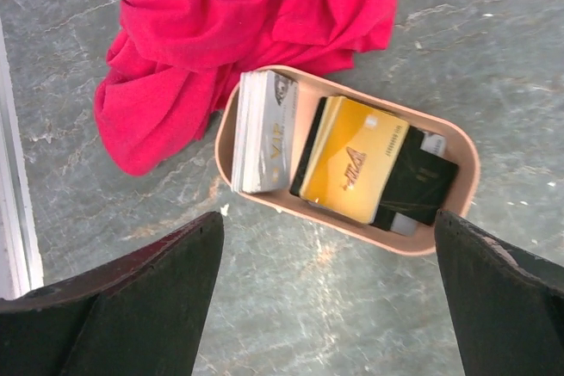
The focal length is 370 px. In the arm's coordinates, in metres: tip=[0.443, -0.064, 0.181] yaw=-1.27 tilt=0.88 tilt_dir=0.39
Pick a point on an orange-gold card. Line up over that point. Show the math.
Orange-gold card: pixel (355, 157)
Going straight down, the gripper lands at: (349, 193)
Gap right in the image ≈ 0.004 m
Gap up in the image ≈ 0.029 m
Image right, in the arm's axes = (cos(yaw), sin(yaw)) = (cos(-1.27), sin(-1.27)) = (0.296, -0.955)
Image up, in the arm's axes = (-sin(yaw), cos(yaw)) = (0.955, 0.296)
Move = gap right * image right + gap up * image up = 0.004 * (0.296, -0.955) + 0.029 * (0.955, 0.296) = (0.029, 0.005) m
Goal = tip + move = (0.443, -0.064) + (0.029, 0.005) = (0.472, -0.059) m
Distance to move = sqrt(0.029^2 + 0.005^2) = 0.029 m
Lined up before moving (within 0.02 m)? 0.029 >= 0.02, so no
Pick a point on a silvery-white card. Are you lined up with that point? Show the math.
Silvery-white card: pixel (282, 87)
Going straight down, the gripper lands at: (349, 193)
Gap right in the image ≈ -0.050 m
Gap up in the image ≈ 0.082 m
Image right, in the arm's axes = (cos(yaw), sin(yaw)) = (cos(-1.27), sin(-1.27)) = (0.296, -0.955)
Image up, in the arm's axes = (-sin(yaw), cos(yaw)) = (0.955, 0.296)
Move = gap right * image right + gap up * image up = -0.050 * (0.296, -0.955) + 0.082 * (0.955, 0.296) = (0.064, 0.072) m
Goal = tip + move = (0.443, -0.064) + (0.064, 0.072) = (0.507, 0.008) m
Distance to move = sqrt(0.064^2 + 0.072^2) = 0.096 m
Lined up (within 0.02 m)? 0.096 >= 0.02, so no
